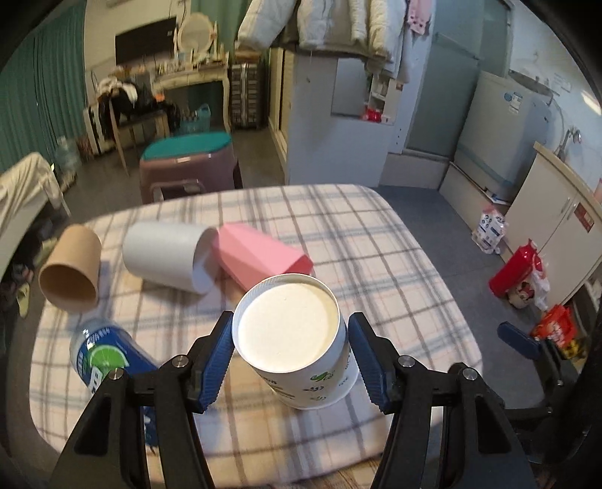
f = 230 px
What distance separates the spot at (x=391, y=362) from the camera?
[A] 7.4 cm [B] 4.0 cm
A
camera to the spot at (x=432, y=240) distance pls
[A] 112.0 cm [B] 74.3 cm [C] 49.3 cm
A
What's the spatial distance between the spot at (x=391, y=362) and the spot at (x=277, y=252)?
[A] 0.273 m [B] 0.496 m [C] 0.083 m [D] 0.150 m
D
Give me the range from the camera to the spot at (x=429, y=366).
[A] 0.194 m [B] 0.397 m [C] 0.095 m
A
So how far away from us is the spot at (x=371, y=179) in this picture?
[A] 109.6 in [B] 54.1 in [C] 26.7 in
B
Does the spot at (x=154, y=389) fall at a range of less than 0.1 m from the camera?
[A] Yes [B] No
A
